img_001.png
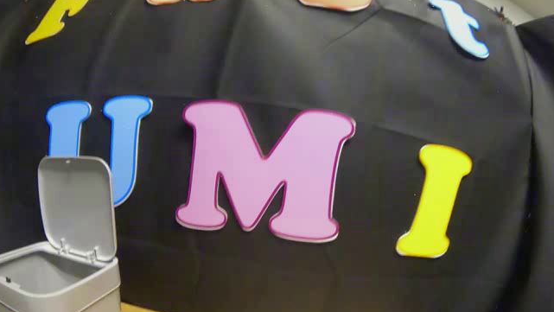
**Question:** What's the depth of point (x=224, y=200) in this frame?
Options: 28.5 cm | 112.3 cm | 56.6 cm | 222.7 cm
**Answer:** 56.6 cm

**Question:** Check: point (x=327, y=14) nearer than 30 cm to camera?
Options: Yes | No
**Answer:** No

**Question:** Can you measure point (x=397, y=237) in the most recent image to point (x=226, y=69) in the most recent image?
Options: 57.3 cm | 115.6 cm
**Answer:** 57.3 cm

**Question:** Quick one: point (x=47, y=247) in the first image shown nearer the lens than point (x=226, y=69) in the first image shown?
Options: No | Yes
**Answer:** Yes

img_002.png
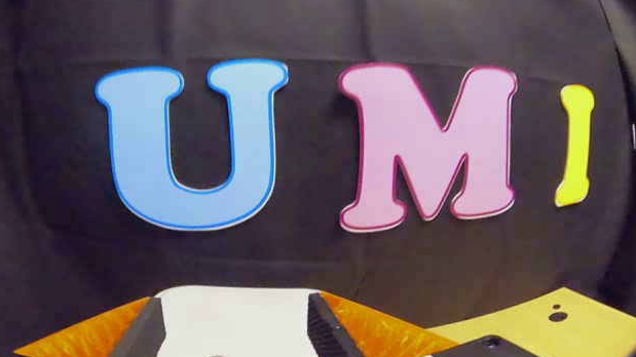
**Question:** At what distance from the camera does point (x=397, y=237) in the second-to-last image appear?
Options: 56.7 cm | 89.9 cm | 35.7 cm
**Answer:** 56.7 cm

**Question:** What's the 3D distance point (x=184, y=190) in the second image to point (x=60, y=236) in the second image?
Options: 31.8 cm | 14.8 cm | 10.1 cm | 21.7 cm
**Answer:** 31.8 cm

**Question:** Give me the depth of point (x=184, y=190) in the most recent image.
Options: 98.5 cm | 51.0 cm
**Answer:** 51.0 cm

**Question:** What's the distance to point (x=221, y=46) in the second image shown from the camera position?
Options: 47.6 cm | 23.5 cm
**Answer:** 47.6 cm

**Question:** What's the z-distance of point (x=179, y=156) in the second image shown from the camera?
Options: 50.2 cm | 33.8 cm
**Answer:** 50.2 cm

